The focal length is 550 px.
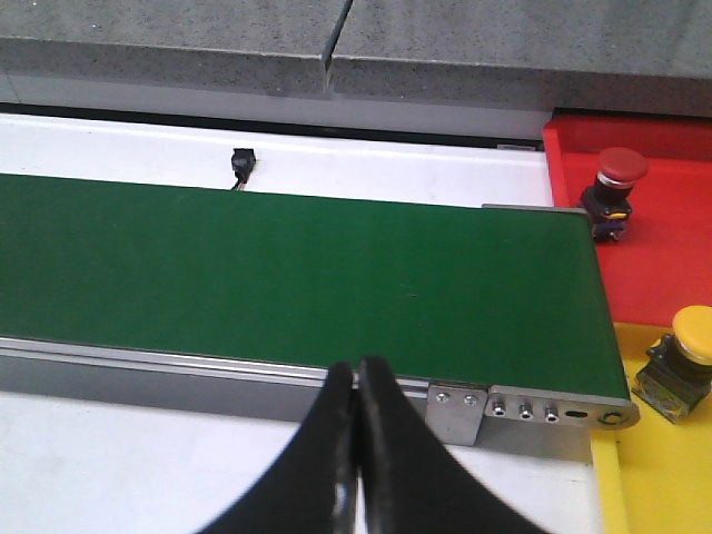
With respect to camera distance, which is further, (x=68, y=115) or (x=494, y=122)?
(x=68, y=115)

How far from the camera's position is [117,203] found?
16.42 inches

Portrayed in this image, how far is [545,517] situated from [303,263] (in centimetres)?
21.4

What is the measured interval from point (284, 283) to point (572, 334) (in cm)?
18.1

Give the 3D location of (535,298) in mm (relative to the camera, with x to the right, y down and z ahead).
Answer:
(115, 28, 347)

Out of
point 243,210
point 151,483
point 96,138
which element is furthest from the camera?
point 96,138

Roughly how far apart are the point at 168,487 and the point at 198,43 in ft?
1.316

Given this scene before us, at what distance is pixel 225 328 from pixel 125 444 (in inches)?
4.26

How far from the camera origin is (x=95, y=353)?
33.5 centimetres

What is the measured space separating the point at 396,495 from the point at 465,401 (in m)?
0.257

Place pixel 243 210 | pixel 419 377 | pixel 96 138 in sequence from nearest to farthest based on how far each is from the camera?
1. pixel 419 377
2. pixel 243 210
3. pixel 96 138

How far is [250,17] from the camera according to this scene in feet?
1.882

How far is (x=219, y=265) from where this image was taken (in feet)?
1.223

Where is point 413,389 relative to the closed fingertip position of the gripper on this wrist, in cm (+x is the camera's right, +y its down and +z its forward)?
(3.2, 4.6, 19.7)

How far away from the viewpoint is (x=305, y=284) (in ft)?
1.180

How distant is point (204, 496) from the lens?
0.337 m

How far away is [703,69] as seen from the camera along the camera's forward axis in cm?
48.5

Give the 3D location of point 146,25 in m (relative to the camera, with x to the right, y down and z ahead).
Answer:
(-0.212, -0.234, 0.566)

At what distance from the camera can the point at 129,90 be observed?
1.940 feet

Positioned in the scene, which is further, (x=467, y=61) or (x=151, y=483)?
(x=467, y=61)

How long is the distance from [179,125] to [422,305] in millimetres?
398

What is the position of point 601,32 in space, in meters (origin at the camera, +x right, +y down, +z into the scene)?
(0.241, -0.214, 0.536)

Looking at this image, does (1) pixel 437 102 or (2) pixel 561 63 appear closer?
(2) pixel 561 63

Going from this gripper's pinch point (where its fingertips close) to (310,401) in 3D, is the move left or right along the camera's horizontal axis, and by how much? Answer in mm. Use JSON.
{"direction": "left", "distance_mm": 29}

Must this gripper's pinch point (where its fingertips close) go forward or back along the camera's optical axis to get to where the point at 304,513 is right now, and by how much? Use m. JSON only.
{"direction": "back", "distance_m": 0.053}

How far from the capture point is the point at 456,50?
51.7 centimetres

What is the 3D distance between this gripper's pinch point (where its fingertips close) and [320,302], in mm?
234
